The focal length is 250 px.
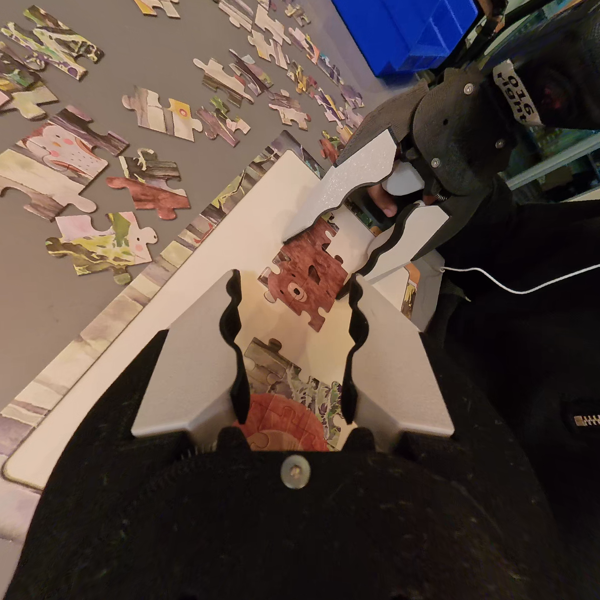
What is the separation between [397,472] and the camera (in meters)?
0.050

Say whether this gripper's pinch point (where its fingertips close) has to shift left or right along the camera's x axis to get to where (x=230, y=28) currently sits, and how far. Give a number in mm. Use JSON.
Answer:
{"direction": "left", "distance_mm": 64}

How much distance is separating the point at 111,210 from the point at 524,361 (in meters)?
0.325

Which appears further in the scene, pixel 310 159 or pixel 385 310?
pixel 310 159

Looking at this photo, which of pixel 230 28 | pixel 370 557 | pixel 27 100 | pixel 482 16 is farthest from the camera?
pixel 482 16

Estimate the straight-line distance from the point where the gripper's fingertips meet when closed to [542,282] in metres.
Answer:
0.256

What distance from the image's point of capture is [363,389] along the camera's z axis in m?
0.071

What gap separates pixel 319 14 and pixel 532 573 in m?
0.509

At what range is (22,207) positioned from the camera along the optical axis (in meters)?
0.120

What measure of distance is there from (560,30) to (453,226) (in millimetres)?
107

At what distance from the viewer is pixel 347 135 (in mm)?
293

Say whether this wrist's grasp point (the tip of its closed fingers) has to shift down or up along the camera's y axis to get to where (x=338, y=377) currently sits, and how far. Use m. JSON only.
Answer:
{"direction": "down", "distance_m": 0.076}

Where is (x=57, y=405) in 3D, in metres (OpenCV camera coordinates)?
(-0.106, 0.046, 0.110)

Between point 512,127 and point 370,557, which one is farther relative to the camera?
point 512,127

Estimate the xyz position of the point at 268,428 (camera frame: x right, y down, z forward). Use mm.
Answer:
(-20, 81, 158)

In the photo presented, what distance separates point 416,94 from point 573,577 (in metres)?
0.280

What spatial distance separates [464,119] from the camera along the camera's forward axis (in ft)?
0.526

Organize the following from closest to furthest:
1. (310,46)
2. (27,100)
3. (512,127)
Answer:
(27,100) → (512,127) → (310,46)

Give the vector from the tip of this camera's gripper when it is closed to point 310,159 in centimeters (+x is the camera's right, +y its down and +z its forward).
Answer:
(1.1, -12.4, 9.4)

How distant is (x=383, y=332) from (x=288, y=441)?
11.4 cm

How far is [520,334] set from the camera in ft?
0.769

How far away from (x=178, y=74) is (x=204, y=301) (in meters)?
0.193

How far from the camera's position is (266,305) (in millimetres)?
179

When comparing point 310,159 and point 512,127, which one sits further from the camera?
point 310,159

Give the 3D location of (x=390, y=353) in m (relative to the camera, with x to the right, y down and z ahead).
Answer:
(0.030, 0.018, 0.083)

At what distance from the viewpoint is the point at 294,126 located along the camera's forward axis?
24.6 cm

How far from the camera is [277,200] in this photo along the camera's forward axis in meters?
0.210
